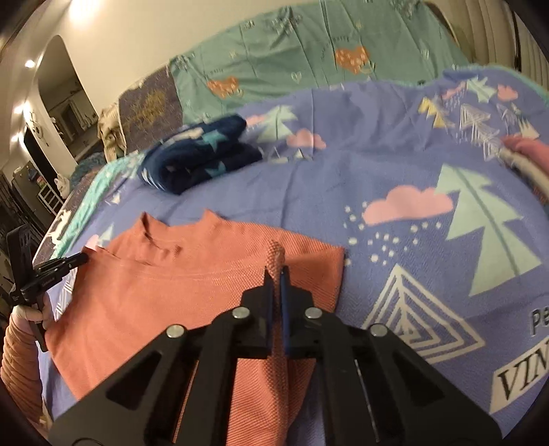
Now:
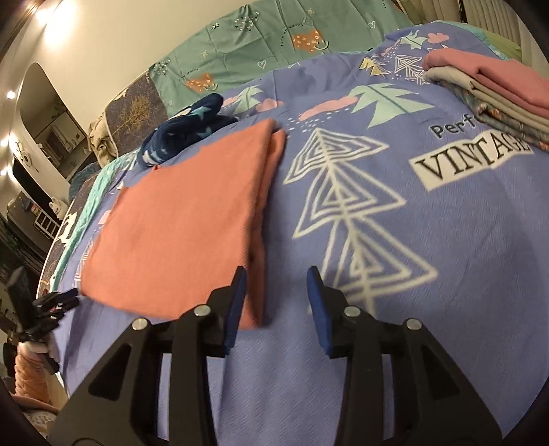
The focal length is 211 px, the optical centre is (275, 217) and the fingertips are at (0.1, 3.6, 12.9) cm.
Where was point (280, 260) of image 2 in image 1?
out of view
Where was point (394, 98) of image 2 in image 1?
[501, 226]
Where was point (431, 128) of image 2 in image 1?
[532, 315]
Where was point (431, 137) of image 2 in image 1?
[526, 333]
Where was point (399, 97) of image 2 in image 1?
[505, 225]
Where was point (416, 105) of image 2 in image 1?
[525, 256]
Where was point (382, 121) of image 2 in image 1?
[488, 286]
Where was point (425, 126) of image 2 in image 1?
[528, 310]
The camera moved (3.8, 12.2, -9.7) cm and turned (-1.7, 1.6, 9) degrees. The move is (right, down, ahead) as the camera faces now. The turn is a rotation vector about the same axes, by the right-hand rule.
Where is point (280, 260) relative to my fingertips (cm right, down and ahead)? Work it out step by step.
In image 1: out of view, so can't triangulate
Depth by eye ≈ 15.7 cm
Right of the camera = (x − centre x) × depth / focal length = (280 − 275) × 15.7 / 211 = 0.4 cm
Down from the camera = (y − centre y) × depth / focal length = (260 − 217) × 15.7 / 211 = 3.2 cm
From the fingertips = (right, down, depth) − fingertips = (0.4, 3.2, 15.7) − (0.1, 3.6, 12.9) = (0.3, -0.4, 2.8) cm
If I closed now, would that point be between the fingertips? no
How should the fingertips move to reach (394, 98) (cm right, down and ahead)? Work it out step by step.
In image 1: (501, 226)
Lens distortion: too large to triangulate
Depth by eye ≈ 19.8 cm
Right of the camera ≈ 14.7 cm
Down from the camera ≈ -14.7 cm
From the fingertips = (right, down, depth) − fingertips = (14.7, -14.7, 19.8) − (0.1, 3.6, 12.9) = (14.6, -18.3, 6.9) cm
If I closed now, would that point be between the fingertips? no
